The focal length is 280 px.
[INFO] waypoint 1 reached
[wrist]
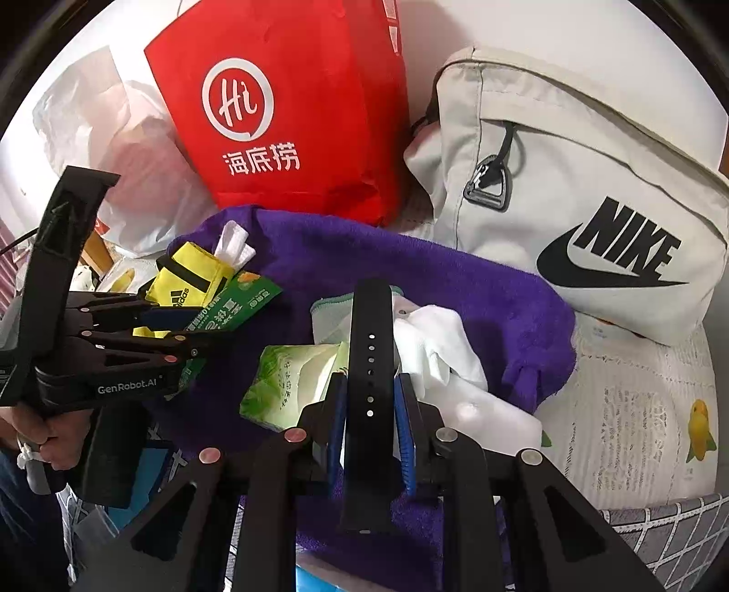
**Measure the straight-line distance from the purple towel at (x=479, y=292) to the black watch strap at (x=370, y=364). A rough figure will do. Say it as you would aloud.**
eleven centimetres

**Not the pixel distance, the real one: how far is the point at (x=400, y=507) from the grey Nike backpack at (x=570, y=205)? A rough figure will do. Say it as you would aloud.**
twenty-one centimetres

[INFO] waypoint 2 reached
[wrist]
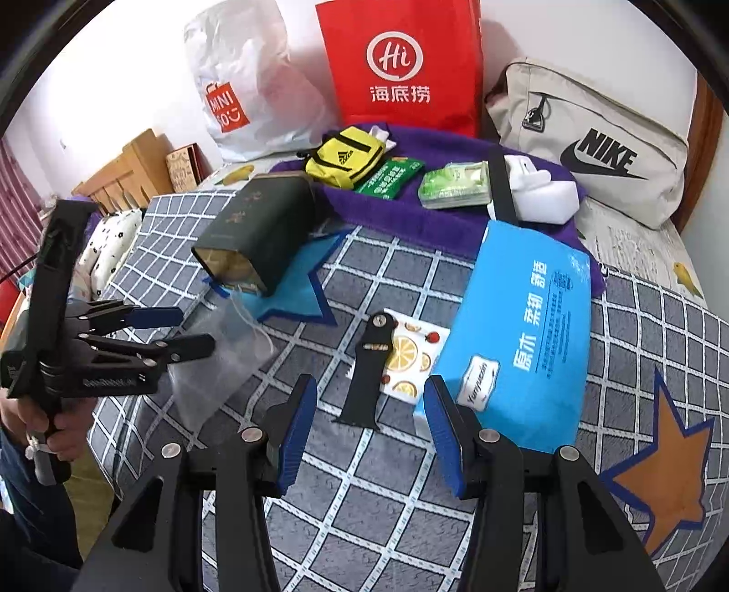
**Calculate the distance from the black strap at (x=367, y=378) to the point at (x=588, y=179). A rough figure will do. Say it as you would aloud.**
thirty-eight centimetres

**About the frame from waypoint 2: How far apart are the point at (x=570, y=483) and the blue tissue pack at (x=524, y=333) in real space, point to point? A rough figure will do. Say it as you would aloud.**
ten centimetres

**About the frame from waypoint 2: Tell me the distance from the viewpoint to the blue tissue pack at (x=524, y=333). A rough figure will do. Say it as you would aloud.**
thirteen centimetres

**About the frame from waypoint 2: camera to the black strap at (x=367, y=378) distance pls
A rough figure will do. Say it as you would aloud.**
nineteen centimetres

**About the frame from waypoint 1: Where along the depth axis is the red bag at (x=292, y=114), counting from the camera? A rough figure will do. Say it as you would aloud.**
seventeen centimetres

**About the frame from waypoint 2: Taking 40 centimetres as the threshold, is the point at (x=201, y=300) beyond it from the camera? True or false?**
false

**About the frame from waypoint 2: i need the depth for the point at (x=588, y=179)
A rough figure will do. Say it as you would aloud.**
twenty-seven centimetres

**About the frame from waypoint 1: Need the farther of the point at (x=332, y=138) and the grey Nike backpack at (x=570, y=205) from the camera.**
the point at (x=332, y=138)

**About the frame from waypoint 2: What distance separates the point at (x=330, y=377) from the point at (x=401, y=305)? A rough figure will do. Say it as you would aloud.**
eight centimetres

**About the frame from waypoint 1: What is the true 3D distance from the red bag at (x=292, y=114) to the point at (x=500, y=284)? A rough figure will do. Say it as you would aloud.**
twenty centimetres

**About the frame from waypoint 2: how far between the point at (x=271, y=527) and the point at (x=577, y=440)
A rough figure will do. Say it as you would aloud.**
twenty-two centimetres

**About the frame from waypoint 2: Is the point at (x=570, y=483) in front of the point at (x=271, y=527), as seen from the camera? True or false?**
true

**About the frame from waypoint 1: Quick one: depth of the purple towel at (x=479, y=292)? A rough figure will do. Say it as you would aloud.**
nineteen centimetres

